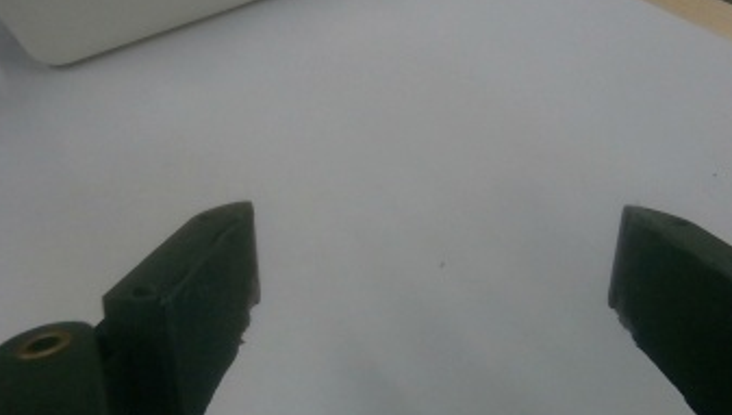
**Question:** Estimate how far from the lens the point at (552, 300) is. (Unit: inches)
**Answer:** Around 7.9 inches.

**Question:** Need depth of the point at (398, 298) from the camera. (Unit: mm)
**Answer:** 207 millimetres.

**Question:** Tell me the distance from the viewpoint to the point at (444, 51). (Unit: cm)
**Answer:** Around 30.9 centimetres.

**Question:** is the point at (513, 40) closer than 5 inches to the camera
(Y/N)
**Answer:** N.

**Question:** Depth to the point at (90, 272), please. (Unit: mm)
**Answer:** The depth is 222 millimetres.

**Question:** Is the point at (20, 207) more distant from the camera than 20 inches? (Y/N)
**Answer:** N.

